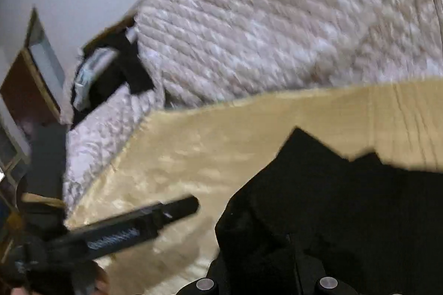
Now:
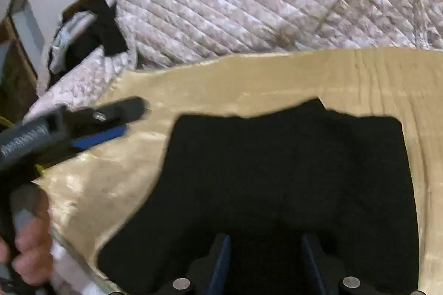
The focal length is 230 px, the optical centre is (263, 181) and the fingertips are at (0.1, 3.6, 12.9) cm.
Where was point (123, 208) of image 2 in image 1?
[173, 268]
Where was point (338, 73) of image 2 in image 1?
[383, 116]
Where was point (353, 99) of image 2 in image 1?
[404, 146]
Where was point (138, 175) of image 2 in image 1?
[185, 231]
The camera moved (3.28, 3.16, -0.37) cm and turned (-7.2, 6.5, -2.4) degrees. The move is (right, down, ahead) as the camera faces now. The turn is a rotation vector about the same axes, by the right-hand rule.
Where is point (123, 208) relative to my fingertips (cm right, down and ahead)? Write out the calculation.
Match in image 1: (173, 268)
Lens distortion: too large to triangulate
Depth by eye ~ 21.9 cm
Right of the camera ~ -15.6 cm
Down from the camera ~ 3.0 cm
Offset = (right, down, depth) - fingertips = (-15.6, 3.0, 21.9) - (0.1, 3.6, 12.9) = (-15.7, -0.6, 9.0) cm
Between the fingers? no
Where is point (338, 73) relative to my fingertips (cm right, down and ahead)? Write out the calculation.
Match in image 1: (383, 116)
Lens distortion: too large to triangulate
Depth by eye ~ 28.5 cm
Right of the camera ~ 10.5 cm
Down from the camera ~ -15.1 cm
Offset = (right, down, depth) - fingertips = (10.5, -15.1, 28.5) - (0.1, 3.6, 12.9) = (10.4, -18.7, 15.6) cm
Between the fingers? no
